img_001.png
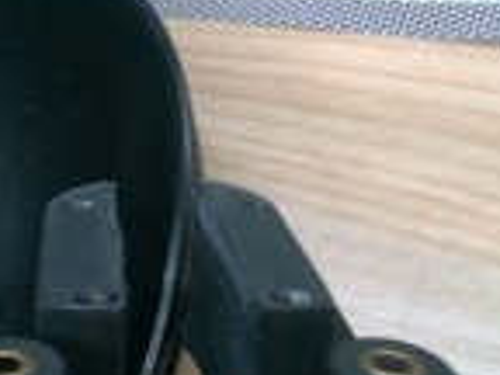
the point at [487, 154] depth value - 7 inches.
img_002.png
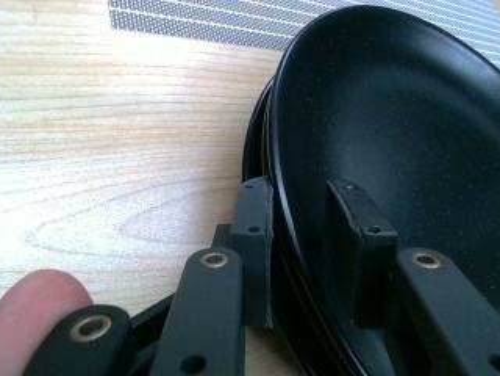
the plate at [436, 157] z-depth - 7 inches.
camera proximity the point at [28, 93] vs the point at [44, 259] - The point at [44, 259].
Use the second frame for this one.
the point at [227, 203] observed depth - 6 inches.
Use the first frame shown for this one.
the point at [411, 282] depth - 6 inches.
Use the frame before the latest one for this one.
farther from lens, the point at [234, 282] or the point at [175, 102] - The point at [175, 102].
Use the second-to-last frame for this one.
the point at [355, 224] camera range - 7 inches.
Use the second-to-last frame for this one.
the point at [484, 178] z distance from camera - 7 inches.
